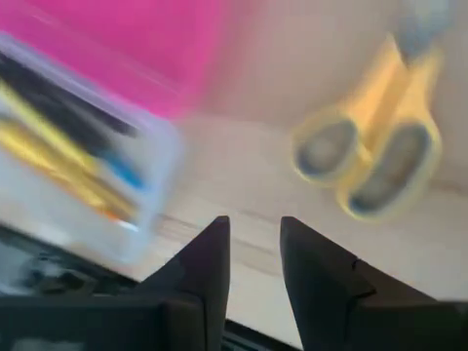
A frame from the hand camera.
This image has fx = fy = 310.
Centring the scissors at (367, 142) horizontally in the photo means moving it to the left.
With respect to the pink lid at (136, 44), the scissors at (367, 142) is positioned to the right in the frame.
In terms of distance from the viewer, the scissors at (367, 142) is, compared with the yellow highlighter at (9, 133), closer.
The answer for where the pink lid at (136, 44) is vertically in the image relative to the scissors at (367, 142) is up.
direction to move the scissors at (367, 142) to reach the yellow highlighter at (9, 133), left or right: left
The answer for where the yellow highlighter at (9, 133) is vertically in the image relative to the pink lid at (136, 44) is down.
